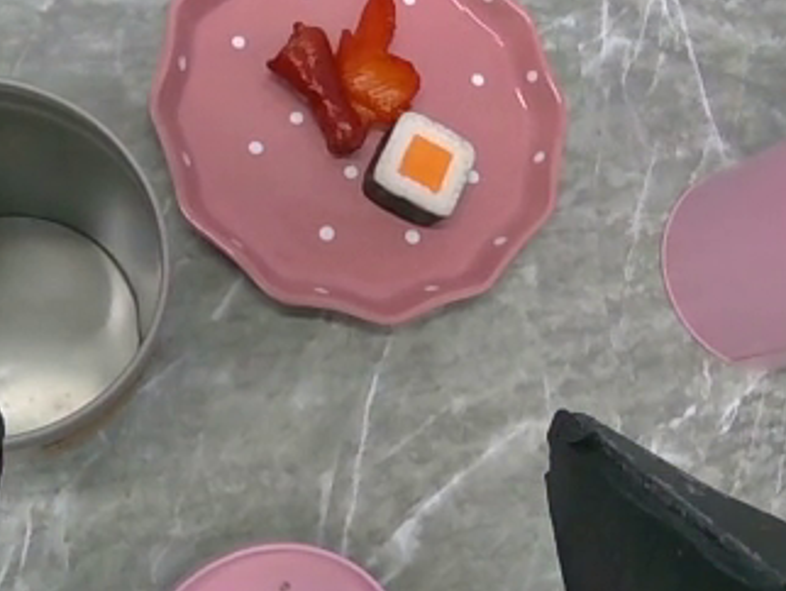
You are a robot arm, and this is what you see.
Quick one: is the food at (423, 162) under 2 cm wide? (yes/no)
no
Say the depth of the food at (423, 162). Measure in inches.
about 17.0 in
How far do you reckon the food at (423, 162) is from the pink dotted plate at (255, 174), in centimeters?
about 7.6 cm
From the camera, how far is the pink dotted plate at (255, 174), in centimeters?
about 43.5 cm
